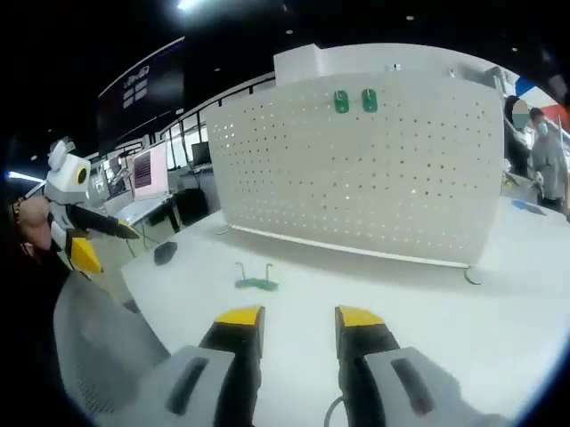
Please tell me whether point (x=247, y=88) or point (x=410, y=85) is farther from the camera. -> point (x=247, y=88)
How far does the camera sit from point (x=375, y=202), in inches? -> 13.2
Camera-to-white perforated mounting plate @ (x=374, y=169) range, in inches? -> 12.2
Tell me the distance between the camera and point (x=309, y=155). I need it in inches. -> 14.2
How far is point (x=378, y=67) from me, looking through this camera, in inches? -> 72.9
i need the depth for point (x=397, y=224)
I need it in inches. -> 13.0
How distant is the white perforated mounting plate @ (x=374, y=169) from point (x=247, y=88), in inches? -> 175.5
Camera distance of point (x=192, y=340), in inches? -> 8.4
